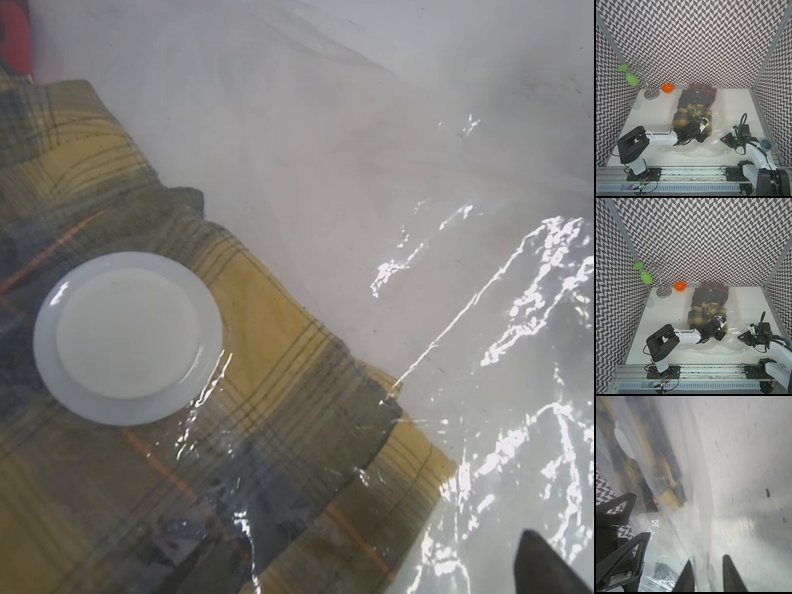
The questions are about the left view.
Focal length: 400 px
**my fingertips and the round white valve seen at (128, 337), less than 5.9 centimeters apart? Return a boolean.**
false

